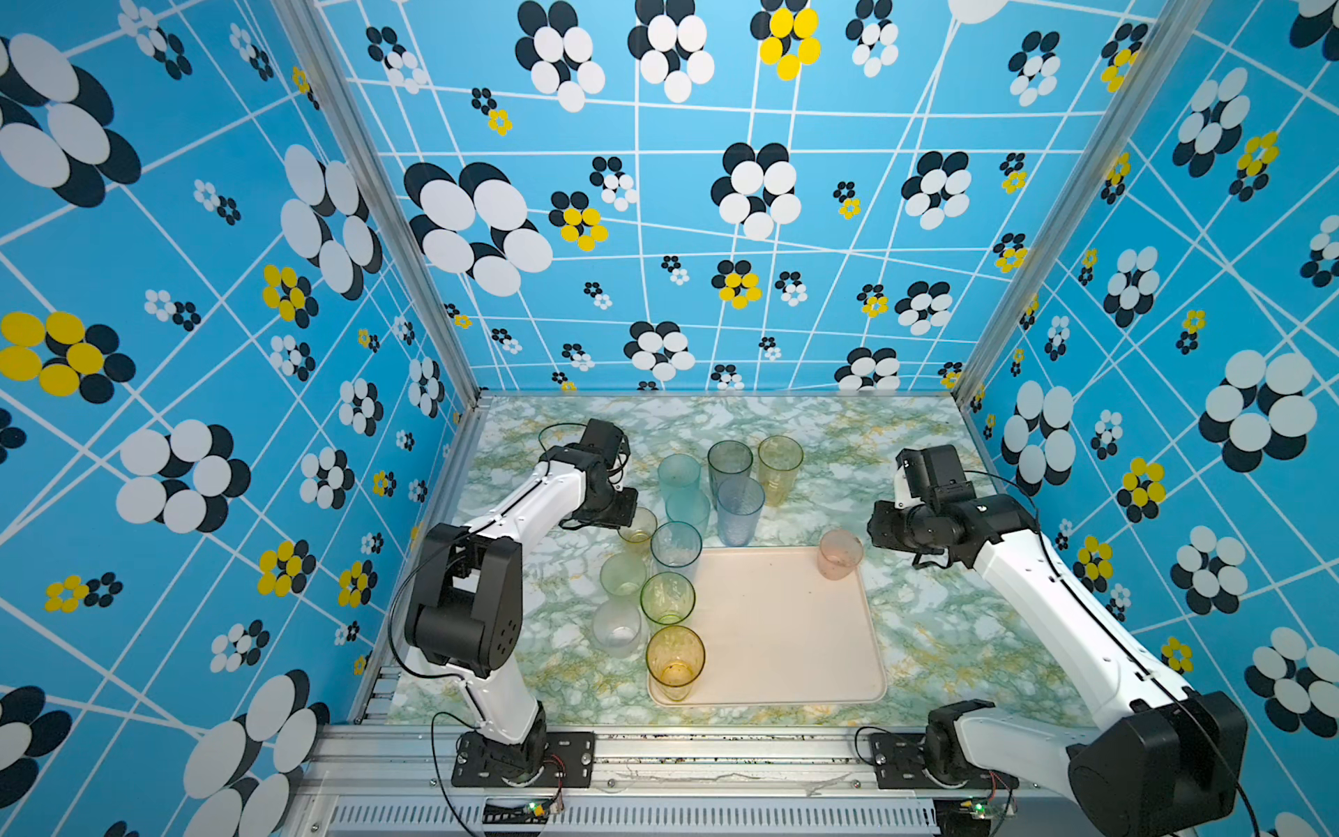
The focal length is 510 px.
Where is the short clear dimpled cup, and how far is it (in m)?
(618, 629), 0.874 m
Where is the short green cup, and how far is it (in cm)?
(622, 574), 95.5 cm
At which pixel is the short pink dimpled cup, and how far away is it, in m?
(839, 554), 0.944 m
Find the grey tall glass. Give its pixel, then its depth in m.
(724, 459), 0.962 m
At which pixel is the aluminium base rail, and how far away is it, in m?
(646, 782), 0.739 m
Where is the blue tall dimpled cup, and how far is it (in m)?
(739, 504), 0.955 m
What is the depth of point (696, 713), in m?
0.797
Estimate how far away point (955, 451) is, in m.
0.630
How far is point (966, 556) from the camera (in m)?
0.561
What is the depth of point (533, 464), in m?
1.101
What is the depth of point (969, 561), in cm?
56.0
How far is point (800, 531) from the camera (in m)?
0.997
